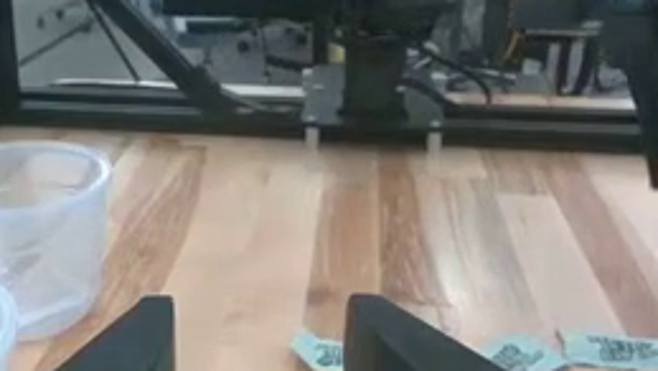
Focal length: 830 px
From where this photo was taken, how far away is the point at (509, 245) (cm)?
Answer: 58.4cm
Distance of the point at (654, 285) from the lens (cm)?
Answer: 54.1cm
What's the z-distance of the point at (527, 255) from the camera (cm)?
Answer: 56.9cm
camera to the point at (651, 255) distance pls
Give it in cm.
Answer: 58.0cm
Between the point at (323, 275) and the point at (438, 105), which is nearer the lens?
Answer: the point at (323, 275)
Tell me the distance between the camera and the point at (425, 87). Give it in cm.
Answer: 76.8cm
